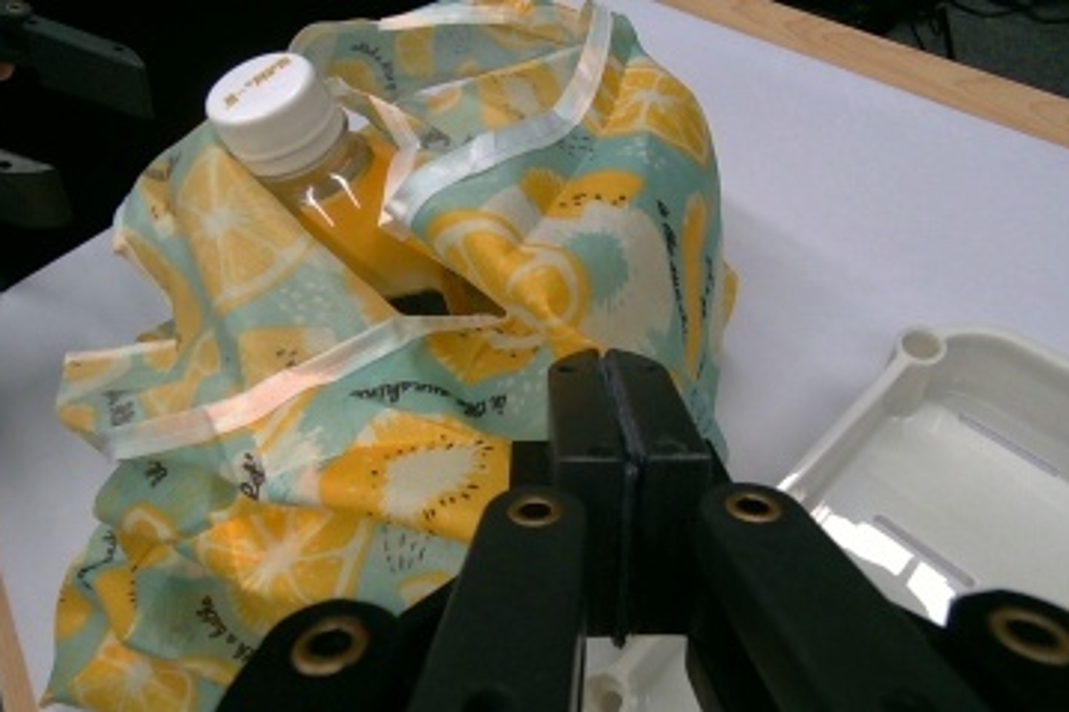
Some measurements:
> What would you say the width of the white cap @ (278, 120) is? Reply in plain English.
28 mm wide.
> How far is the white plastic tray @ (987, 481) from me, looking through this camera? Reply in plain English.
The camera is 236 mm from the white plastic tray @ (987, 481).
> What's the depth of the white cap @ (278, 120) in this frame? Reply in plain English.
Its depth is about 157 mm.
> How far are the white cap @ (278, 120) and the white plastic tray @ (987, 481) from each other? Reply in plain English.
Just about 261 mm.
